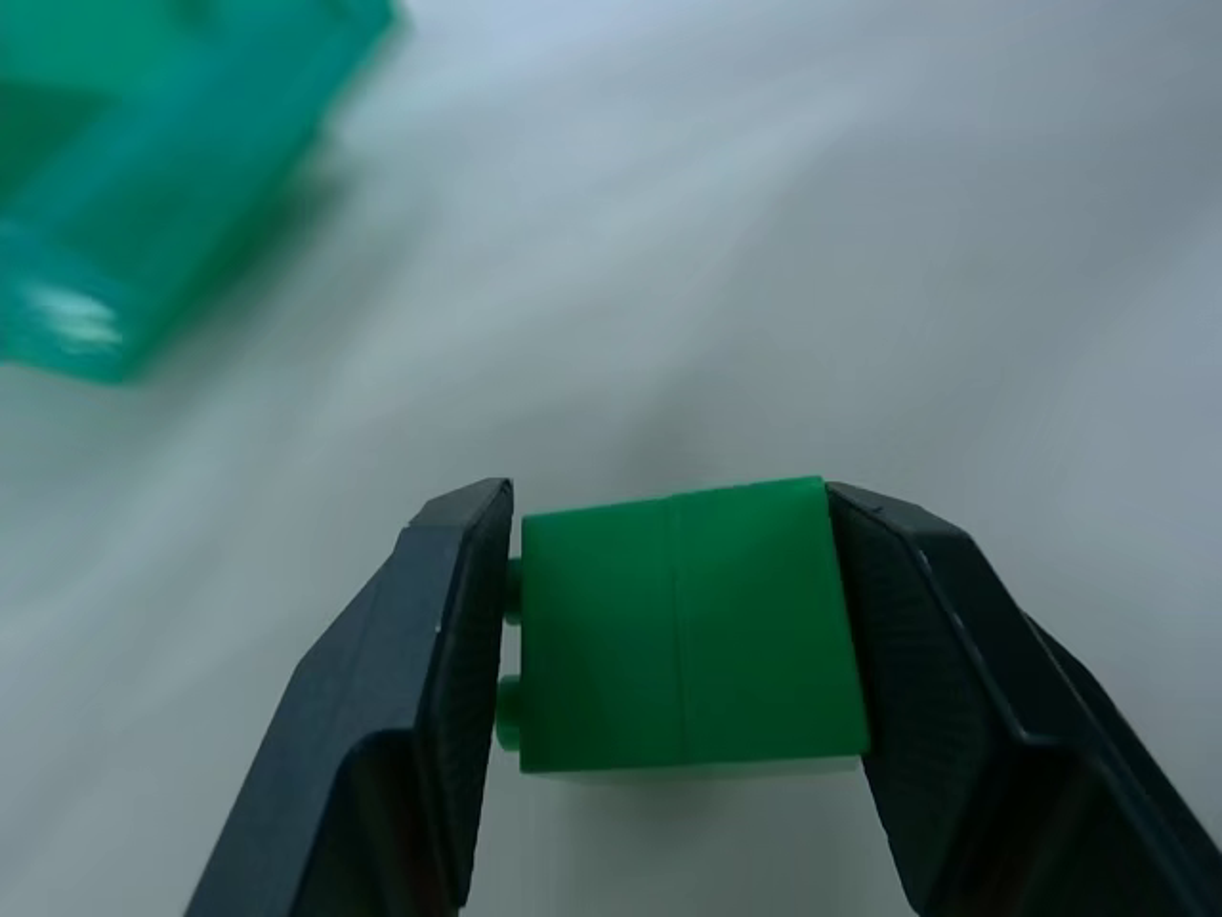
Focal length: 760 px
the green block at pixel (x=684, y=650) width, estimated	3.7 centimetres
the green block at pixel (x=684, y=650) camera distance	8.3 centimetres
